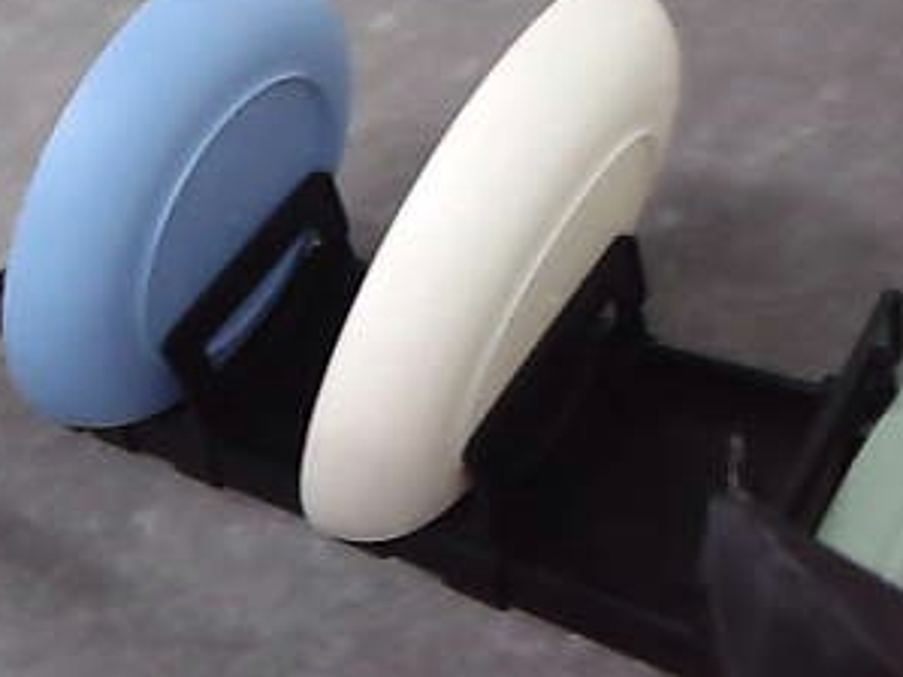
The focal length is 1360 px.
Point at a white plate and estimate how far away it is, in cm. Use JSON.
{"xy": [496, 258], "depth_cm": 34.9}
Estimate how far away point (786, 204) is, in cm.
56.0
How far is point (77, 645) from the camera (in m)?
0.502
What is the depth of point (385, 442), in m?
0.370
